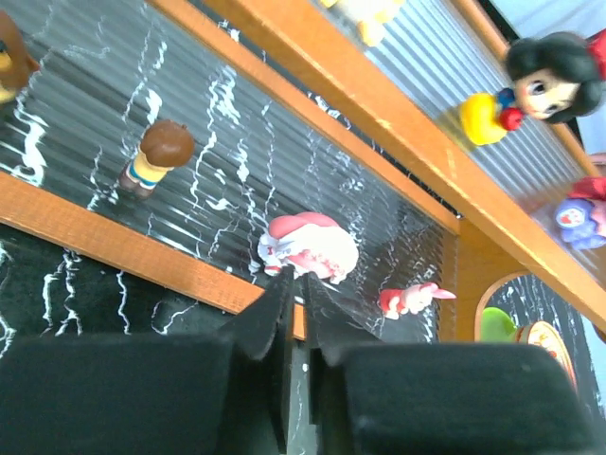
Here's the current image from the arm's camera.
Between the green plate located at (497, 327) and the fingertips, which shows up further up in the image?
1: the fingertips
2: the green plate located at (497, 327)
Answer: 1: the fingertips
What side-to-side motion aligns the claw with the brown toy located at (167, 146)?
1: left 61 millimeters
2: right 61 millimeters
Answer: 1: left 61 millimeters
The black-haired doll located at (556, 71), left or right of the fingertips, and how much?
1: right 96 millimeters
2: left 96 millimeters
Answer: 1: right 96 millimeters
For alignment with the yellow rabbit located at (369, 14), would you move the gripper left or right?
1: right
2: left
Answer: 1: right
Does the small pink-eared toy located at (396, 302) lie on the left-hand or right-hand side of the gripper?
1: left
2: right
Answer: 2: right
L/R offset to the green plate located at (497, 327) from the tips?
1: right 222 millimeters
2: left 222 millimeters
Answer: 1: right 222 millimeters
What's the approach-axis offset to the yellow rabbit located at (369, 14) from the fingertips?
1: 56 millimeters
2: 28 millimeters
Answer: 1: 56 millimeters
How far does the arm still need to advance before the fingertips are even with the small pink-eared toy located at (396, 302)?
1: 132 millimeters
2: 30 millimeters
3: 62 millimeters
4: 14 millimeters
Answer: 3: 62 millimeters
